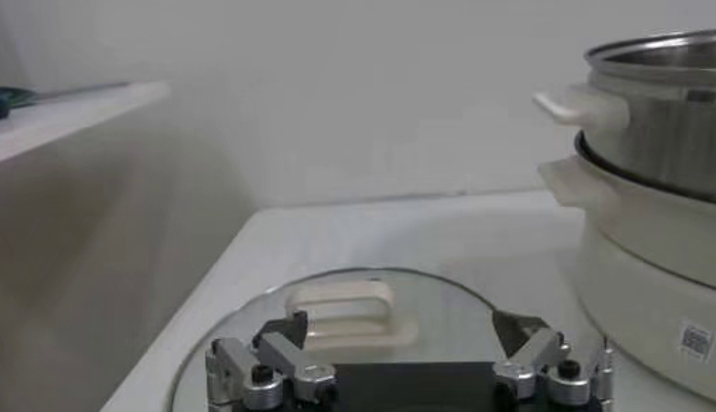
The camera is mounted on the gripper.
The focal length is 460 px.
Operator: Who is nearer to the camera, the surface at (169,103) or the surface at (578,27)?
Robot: the surface at (578,27)
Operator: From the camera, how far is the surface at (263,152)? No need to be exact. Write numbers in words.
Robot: six hundred ninety-eight millimetres
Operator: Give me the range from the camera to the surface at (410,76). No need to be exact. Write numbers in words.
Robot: six hundred thirty-three millimetres
